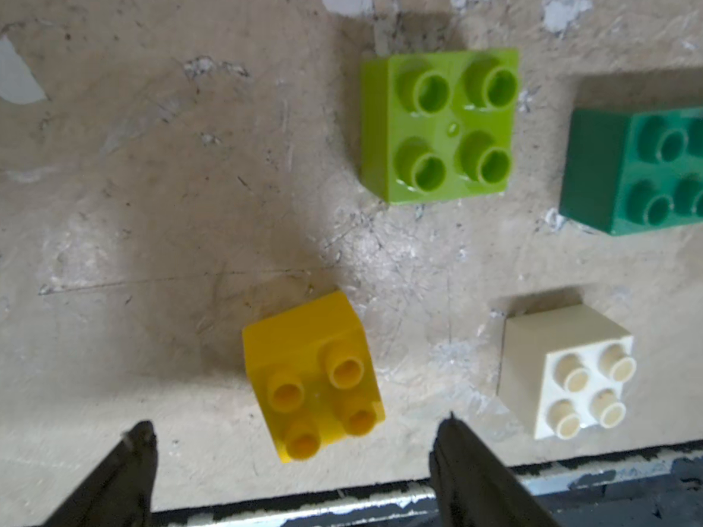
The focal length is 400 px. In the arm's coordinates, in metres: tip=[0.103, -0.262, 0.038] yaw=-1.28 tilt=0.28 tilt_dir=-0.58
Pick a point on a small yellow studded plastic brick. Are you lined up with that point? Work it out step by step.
Small yellow studded plastic brick: at (313, 376)
Going straight down, the gripper lands at: (296, 412)
Gap right in the picture ≈ 0.005 m
Gap up in the picture ≈ 0.008 m
Picture right, in the arm's axes = (cos(yaw), sin(yaw)) = (cos(-1.28), sin(-1.28)) = (0.287, -0.958)
Picture up, in the arm's axes = (-sin(yaw), cos(yaw)) = (0.958, 0.287)
Move = gap right * picture right + gap up * picture up = 0.005 * (0.287, -0.958) + 0.008 * (0.958, 0.287) = (0.009, -0.002) m
Target = tip + move = (0.103, -0.262) + (0.009, -0.002) = (0.112, -0.264) m
Distance to move = sqrt(0.009^2 + (-0.002)^2) = 0.009 m
Lined up (within 0.02 m)? 0.009 < 0.02, so yes
